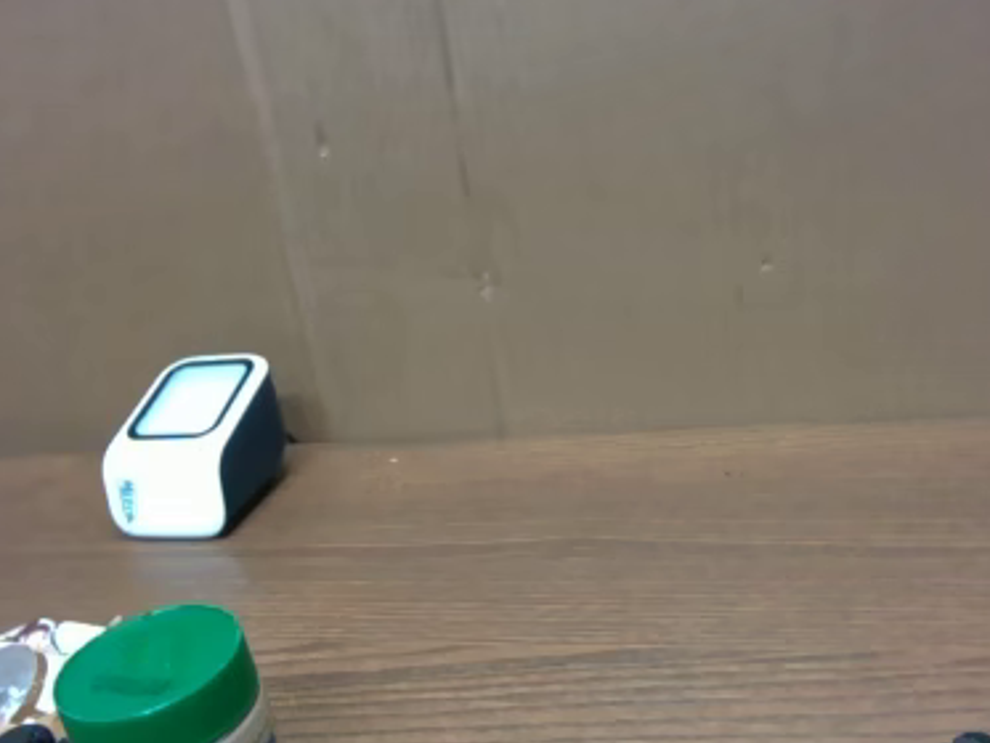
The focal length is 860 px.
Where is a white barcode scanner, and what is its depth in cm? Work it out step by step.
Position in the image: (192, 465)
Edge pixels: (110, 445), (282, 445)
Apparent span = 282 - 110 = 172 px
Actual span ~ 11.5 cm
Distance = focal length * actual span / apparent span = 860 * 11.5 / 172 = 57.5 cm
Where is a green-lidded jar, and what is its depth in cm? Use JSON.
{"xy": [155, 688], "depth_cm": 29.1}
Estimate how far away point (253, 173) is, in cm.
62.4
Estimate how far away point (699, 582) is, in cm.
45.2
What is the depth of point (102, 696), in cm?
29.1
